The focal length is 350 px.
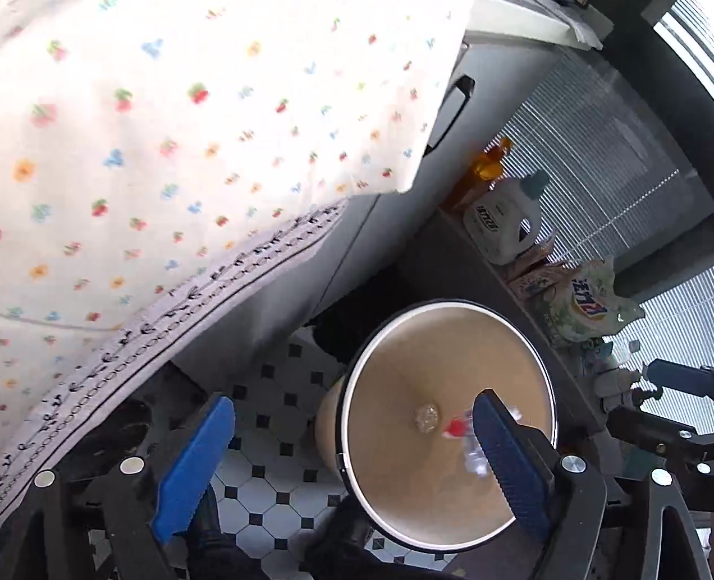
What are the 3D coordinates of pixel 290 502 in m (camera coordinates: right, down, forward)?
(-0.178, 0.571, 0.788)

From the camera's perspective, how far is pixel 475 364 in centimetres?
40.3

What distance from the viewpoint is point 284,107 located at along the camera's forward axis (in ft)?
0.453

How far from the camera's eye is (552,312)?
0.725 metres

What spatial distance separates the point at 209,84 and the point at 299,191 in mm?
115

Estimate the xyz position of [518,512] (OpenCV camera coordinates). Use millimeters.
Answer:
(45, 61, 73)

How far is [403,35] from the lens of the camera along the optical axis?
14.4cm

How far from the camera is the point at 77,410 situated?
0.200m

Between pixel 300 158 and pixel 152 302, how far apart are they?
0.122 meters

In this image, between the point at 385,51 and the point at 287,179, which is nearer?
the point at 385,51

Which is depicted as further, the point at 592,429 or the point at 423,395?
the point at 592,429

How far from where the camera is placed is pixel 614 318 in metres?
0.616

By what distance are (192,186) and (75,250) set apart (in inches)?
2.33

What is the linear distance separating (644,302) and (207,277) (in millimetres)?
881

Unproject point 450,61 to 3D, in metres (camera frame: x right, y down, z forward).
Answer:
(0.061, -0.149, 0.182)

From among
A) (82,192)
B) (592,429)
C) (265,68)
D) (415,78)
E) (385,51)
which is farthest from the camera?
(592,429)

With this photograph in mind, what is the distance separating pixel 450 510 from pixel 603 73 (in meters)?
0.775

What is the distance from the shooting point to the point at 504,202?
0.693 metres

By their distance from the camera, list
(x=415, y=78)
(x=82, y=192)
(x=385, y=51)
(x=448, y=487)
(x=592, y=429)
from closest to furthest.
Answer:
1. (x=82, y=192)
2. (x=385, y=51)
3. (x=415, y=78)
4. (x=448, y=487)
5. (x=592, y=429)

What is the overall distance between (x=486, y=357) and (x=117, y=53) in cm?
41.5

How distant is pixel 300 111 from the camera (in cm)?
14.8

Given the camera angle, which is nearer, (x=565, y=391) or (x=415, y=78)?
(x=415, y=78)

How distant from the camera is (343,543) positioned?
2.356ft
